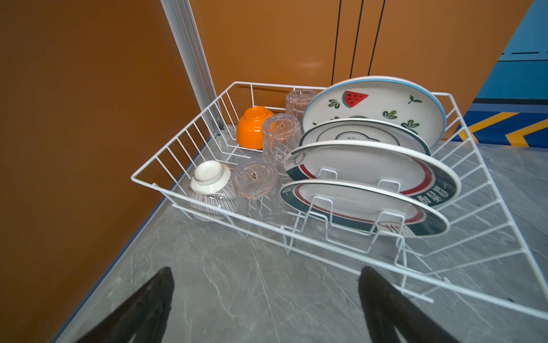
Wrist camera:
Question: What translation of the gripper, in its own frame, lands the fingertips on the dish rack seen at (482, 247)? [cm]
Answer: 30.5cm right, then 12.5cm down, then 12.9cm forward.

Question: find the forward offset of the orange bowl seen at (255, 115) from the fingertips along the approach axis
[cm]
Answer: 37.6cm.

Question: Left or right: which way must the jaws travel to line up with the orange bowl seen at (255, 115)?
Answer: Left.

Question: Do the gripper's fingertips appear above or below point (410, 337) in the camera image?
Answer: Above.

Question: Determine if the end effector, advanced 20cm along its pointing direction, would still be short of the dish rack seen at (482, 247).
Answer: No.

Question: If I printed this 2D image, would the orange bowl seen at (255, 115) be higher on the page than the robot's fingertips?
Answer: Yes.

